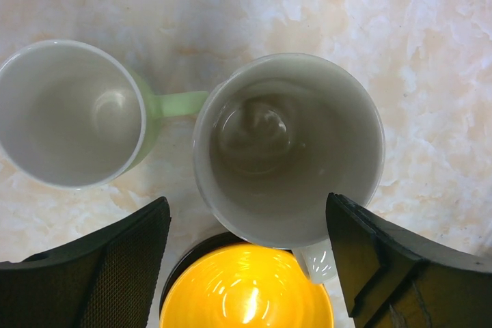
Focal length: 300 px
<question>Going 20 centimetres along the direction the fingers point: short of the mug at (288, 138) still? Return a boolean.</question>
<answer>False</answer>
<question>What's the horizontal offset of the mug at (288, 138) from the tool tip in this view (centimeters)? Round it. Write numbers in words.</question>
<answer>Right: three centimetres.</answer>
